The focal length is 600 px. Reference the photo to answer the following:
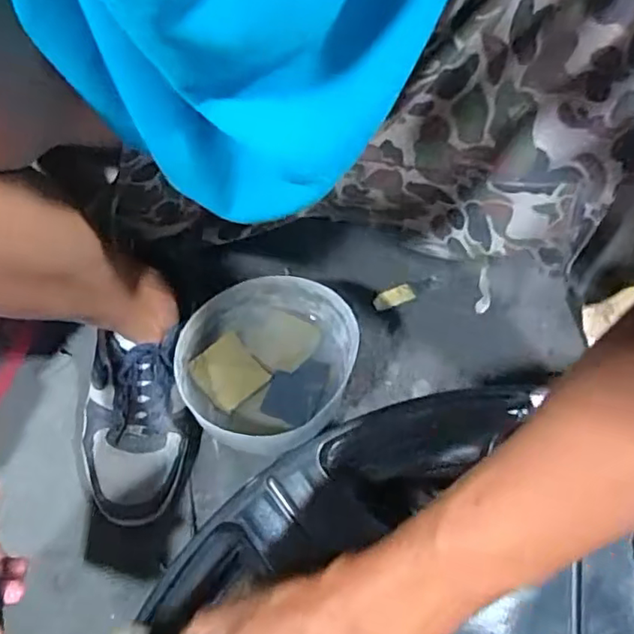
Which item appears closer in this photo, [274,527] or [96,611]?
[274,527]

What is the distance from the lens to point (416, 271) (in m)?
0.712

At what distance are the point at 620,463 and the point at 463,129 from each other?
26.5cm

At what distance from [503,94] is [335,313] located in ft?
0.766

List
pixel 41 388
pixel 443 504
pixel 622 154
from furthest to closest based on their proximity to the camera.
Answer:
1. pixel 41 388
2. pixel 622 154
3. pixel 443 504

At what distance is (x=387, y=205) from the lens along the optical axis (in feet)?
1.690

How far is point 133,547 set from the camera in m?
0.551

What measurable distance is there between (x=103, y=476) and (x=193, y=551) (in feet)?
0.759

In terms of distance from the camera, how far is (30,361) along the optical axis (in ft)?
2.014

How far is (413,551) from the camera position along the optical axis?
26.2 centimetres

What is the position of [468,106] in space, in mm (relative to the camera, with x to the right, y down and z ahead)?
(93, -132, 416)

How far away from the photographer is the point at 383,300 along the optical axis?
693 mm

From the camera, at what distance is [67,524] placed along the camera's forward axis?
557 millimetres

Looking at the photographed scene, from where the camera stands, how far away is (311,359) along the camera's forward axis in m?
0.599

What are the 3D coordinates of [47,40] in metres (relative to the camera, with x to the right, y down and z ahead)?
(-0.106, -0.107, 0.230)

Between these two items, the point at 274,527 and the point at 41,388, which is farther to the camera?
the point at 41,388

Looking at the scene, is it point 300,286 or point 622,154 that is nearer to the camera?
point 622,154

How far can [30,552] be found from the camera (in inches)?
21.16

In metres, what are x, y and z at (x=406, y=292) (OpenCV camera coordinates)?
(0.096, -0.024, 0.701)

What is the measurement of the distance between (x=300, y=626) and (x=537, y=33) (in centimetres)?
34.4

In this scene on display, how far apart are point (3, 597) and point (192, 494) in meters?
0.248

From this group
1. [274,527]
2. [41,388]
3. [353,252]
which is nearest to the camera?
[274,527]
